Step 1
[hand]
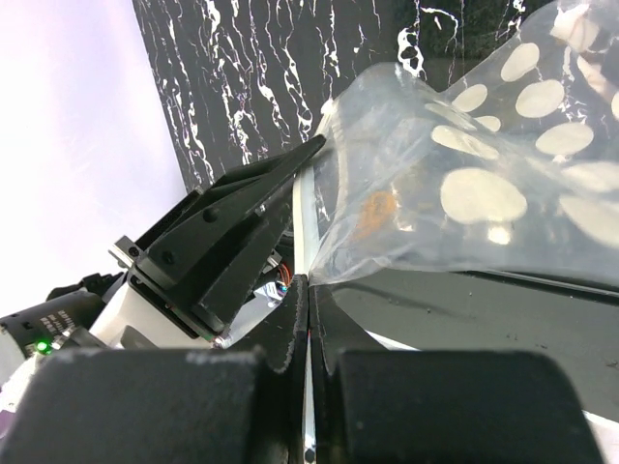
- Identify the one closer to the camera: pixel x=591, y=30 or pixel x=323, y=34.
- Pixel x=591, y=30
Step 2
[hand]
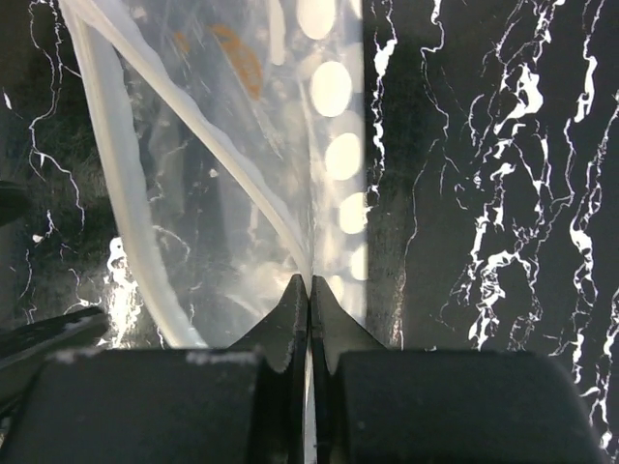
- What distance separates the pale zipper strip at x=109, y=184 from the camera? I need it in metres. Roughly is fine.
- About 0.27 metres
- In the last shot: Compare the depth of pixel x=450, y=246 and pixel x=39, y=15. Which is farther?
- Pixel x=450, y=246
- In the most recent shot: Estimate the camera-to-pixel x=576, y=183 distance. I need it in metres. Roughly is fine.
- About 0.33 metres
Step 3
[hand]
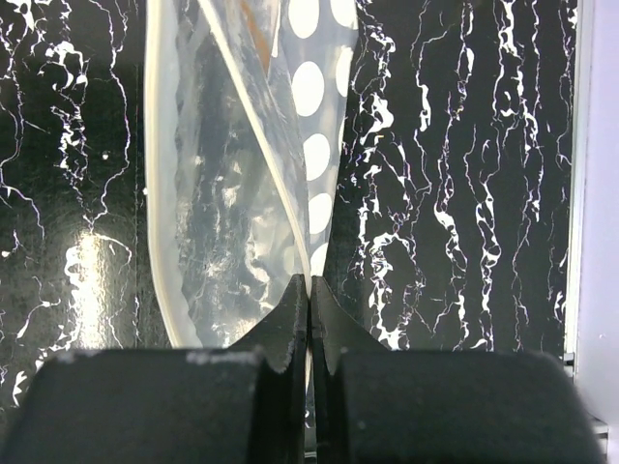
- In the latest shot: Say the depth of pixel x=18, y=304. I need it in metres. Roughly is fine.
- About 0.35 metres
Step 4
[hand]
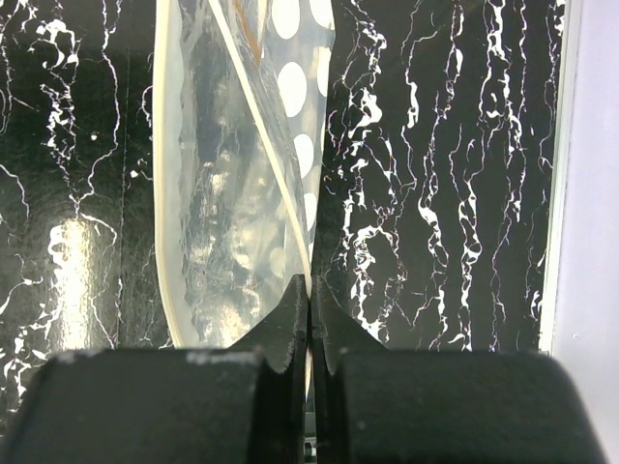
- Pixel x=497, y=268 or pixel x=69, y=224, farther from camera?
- Pixel x=497, y=268
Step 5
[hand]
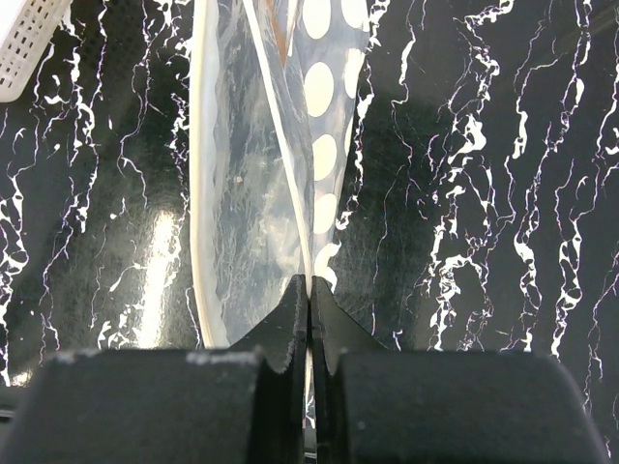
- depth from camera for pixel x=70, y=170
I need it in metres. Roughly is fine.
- About 0.39 metres
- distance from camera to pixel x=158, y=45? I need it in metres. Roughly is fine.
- About 0.39 metres
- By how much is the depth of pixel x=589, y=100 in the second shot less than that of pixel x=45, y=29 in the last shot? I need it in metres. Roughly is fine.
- 0.06 metres
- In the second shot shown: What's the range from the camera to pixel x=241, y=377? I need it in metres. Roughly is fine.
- About 0.03 metres
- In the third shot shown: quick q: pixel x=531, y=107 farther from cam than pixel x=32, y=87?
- Yes
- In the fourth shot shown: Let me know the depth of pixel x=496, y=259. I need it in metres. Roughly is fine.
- About 0.48 metres
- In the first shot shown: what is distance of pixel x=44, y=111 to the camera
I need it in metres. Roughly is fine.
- About 0.63 metres
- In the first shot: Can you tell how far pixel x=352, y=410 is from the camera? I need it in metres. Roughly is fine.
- About 0.03 metres
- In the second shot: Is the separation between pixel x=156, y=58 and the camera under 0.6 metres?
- Yes
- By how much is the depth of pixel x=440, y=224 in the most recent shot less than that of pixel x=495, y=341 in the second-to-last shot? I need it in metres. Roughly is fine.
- 0.07 metres
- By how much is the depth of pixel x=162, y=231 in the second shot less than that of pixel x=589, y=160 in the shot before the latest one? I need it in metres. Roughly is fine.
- 0.21 metres
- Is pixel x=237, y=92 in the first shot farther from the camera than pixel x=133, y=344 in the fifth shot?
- Yes
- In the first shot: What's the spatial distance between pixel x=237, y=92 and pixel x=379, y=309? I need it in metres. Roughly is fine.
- About 0.37 metres
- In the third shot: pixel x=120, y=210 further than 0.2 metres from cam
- Yes
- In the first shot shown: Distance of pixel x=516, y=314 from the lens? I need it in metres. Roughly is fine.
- About 0.37 metres
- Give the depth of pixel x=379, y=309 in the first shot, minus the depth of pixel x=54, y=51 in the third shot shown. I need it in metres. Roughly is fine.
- 0.15 metres
